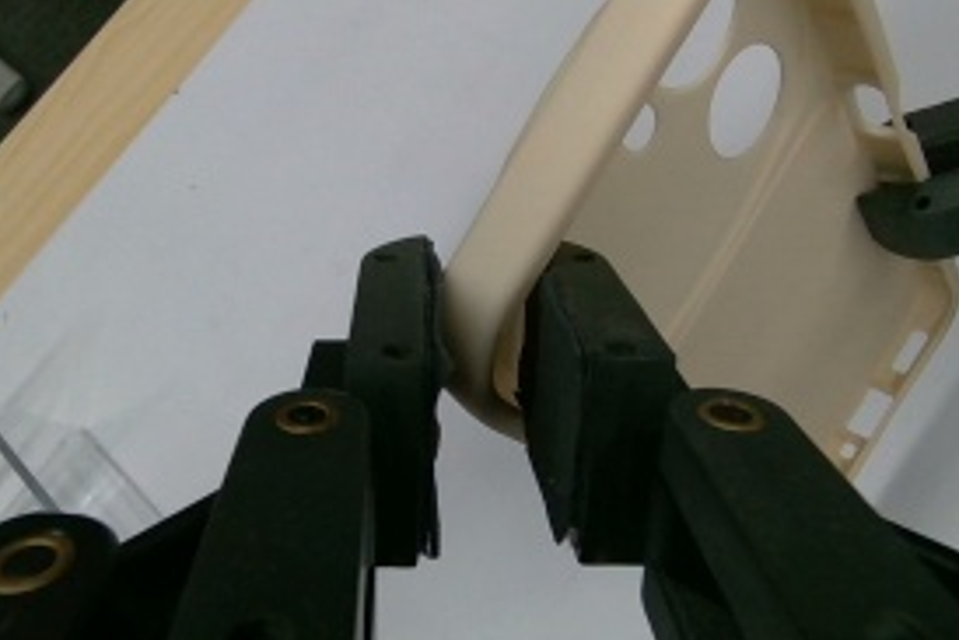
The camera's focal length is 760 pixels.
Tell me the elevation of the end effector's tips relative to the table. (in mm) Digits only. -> 193
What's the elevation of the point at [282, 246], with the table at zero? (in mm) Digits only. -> 0
